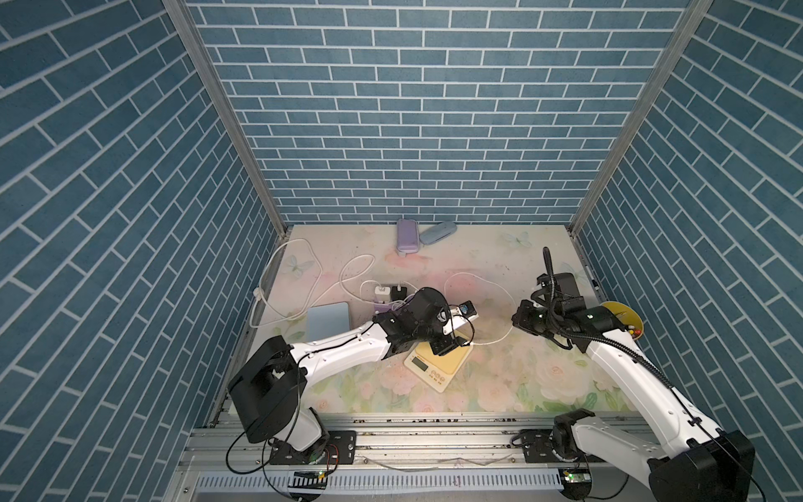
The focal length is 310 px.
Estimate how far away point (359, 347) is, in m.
0.532
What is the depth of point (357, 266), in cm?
111.2
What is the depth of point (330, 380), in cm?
86.1
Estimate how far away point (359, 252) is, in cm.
116.7
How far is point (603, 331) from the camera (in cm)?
52.9
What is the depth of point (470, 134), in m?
0.964
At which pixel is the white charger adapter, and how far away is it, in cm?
(383, 293), 94.0 cm
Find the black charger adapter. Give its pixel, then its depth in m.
(397, 295), 0.950 m
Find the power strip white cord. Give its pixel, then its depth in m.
(313, 298), 1.017 m
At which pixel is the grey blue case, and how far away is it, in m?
(442, 230), 1.198 m
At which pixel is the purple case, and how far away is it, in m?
(407, 236), 1.176 m
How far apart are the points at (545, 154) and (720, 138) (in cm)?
42.9
